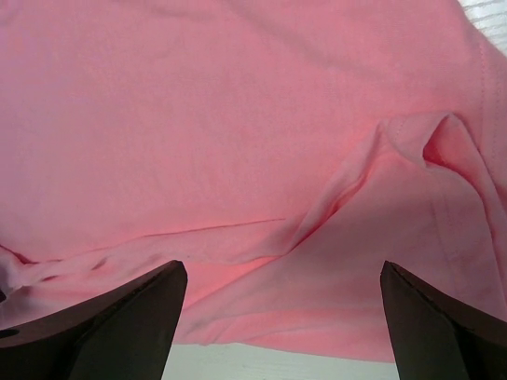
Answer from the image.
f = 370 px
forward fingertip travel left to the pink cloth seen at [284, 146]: 86 millimetres
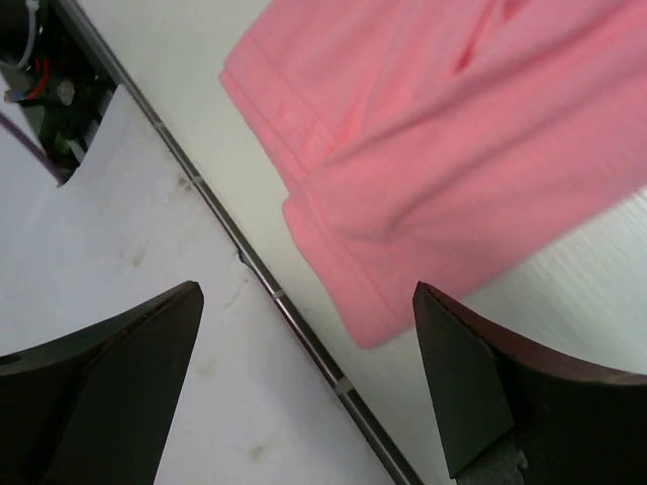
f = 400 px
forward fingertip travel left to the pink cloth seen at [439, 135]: 72 millimetres
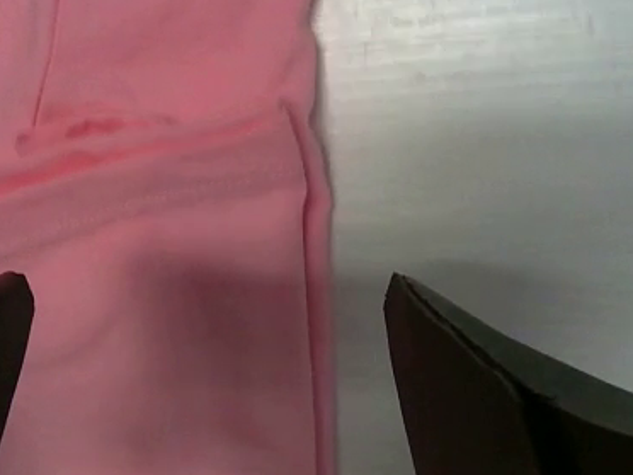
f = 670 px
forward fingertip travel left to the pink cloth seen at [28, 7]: 113 millimetres
